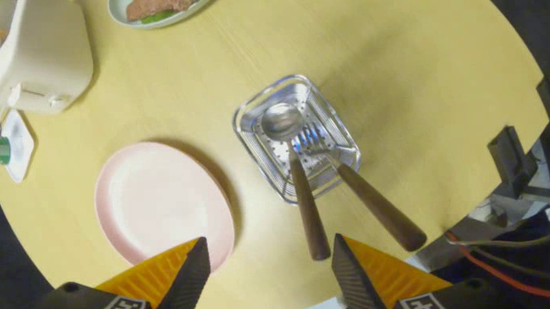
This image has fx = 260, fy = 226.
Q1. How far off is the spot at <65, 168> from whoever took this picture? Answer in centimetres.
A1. Around 32.0 cm.

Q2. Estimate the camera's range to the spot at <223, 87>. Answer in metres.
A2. Around 0.308 m.

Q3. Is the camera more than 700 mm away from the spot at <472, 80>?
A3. No.

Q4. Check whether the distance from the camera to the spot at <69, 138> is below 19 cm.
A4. No.

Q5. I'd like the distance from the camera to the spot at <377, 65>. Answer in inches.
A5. Around 11.7 in.

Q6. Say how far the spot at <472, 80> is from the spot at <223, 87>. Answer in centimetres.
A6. Around 35.2 cm.

